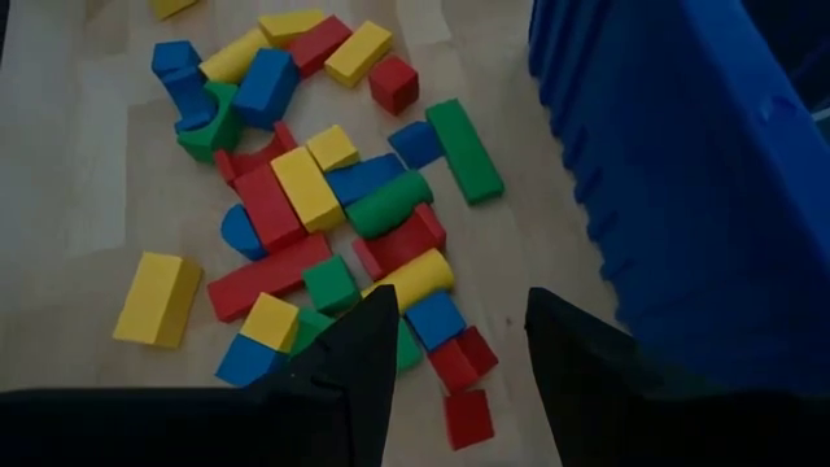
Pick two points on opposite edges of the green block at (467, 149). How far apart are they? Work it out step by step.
Actual size ≈ 3.0 cm
Opposite edges: (447, 160), (481, 143)
Size in the image = √((481 − 447)² + (160 − 143)²) = 38 px
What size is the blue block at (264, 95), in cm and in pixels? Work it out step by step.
Actual size ≈ 6.8 cm
Opposite edges: (250, 124), (286, 52)
Size in the image = √((286 − 250)² + (124 − 52)²) = 80 px
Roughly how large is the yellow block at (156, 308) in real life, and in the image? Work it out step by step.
Actual size ≈ 6.0 cm
Opposite edges: (145, 342), (174, 255)
Size in the image = √((174 − 145)² + (342 − 255)²) = 92 px
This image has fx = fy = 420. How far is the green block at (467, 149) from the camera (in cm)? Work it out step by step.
Distance from the camera = focal length × actual size ÷ size in the image = 420 × 3.0 ÷ 38 = 33.2 cm
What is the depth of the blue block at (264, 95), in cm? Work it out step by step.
Distance from the camera = focal length × actual size ÷ size in the image = 420 × 6.8 ÷ 80 = 35.7 cm
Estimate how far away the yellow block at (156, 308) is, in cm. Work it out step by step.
Distance from the camera = focal length × actual size ÷ size in the image = 420 × 6.0 ÷ 92 = 27.4 cm
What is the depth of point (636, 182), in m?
0.226
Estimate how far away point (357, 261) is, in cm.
30.7
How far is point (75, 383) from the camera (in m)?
0.289
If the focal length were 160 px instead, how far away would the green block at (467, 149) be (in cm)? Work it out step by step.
Distance from the camera = focal length × actual size ÷ size in the image = 160 × 3.0 ÷ 38 = 12.6 cm
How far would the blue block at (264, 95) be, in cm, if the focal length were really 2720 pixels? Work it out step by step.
Distance from the camera = focal length × actual size ÷ size in the image = 2720 × 6.8 ÷ 80 = 231.2 cm
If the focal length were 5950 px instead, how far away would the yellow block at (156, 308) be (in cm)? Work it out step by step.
Distance from the camera = focal length × actual size ÷ size in the image = 5950 × 6.0 ÷ 92 = 388.0 cm
